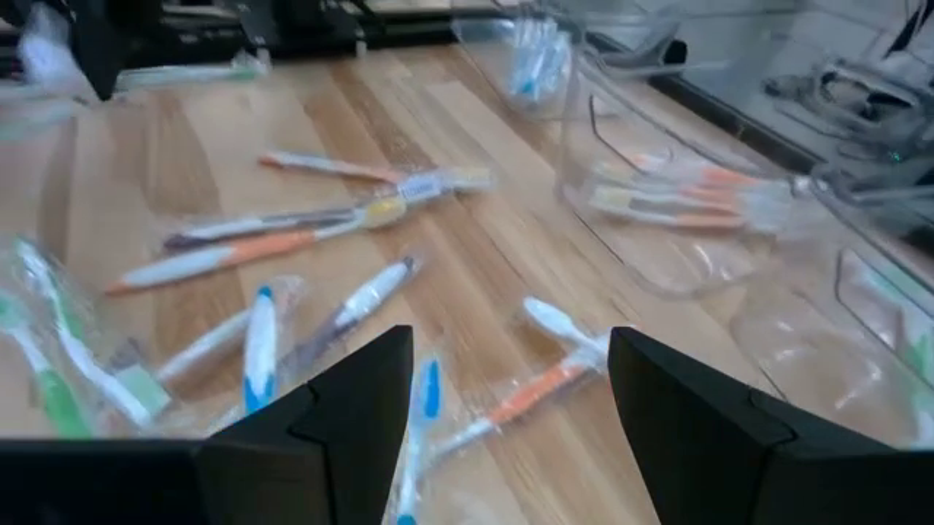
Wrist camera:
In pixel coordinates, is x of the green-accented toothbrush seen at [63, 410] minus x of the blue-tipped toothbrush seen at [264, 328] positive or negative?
negative

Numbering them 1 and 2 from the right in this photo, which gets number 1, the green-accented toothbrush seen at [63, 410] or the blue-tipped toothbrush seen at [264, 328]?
the blue-tipped toothbrush

